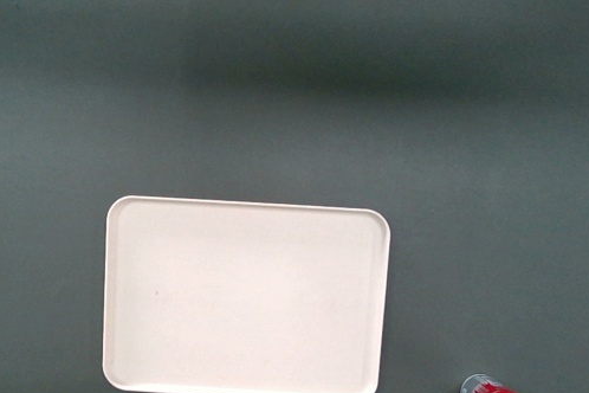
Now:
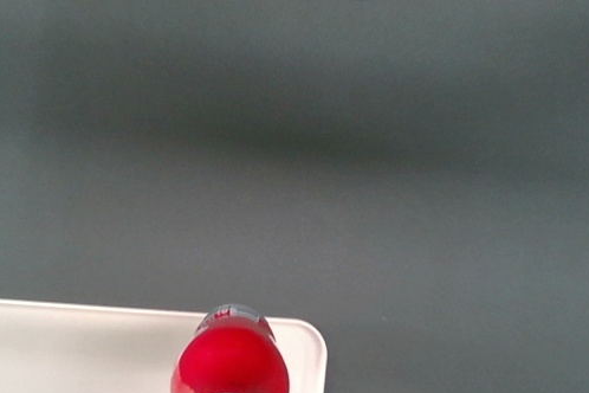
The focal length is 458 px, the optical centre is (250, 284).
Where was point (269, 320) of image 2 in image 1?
[347, 210]
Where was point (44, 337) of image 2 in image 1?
[188, 224]
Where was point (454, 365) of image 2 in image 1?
[488, 244]
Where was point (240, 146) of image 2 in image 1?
[325, 84]
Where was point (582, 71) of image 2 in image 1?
[586, 15]
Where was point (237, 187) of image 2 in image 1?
[323, 114]
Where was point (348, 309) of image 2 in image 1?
[405, 202]
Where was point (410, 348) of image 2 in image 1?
[454, 231]
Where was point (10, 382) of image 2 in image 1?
[164, 257]
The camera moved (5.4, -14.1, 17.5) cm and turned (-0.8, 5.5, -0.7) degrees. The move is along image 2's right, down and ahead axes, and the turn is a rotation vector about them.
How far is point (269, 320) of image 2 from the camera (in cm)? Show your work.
In image 1: (347, 210)
Lens distortion: small
With the camera's turn undone = (347, 210) rotated by (0.8, -5.5, 0.7) degrees = (303, 206)
Shift in y = 206 − 320 = -114 px
Pixels from centre = 206 − 284 = -78 px
Depth = (focal length × move down − pixels from centre × move ahead) / shift = (458 × (-14.1) − (-78) × 17.5) / (-114) = (-6457.8 − (-1365)) / (-114) = -5092.8 / (-114) = 44.7 cm
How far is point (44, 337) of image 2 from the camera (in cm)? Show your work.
In image 1: (188, 224)
Lens distortion: small
With the camera's turn undone = (188, 224) rotated by (0.8, -5.5, 0.7) degrees = (143, 215)
Shift in y = 215 − 337 = -122 px
Pixels from centre = 215 − 284 = -69 px
Depth = (focal length × move down − pixels from centre × move ahead) / shift = (458 × (-14.1) − (-69) × 17.5) / (-122) = (-6457.8 − (-1207.5)) / (-122) = -5250.3 / (-122) = 43.0 cm
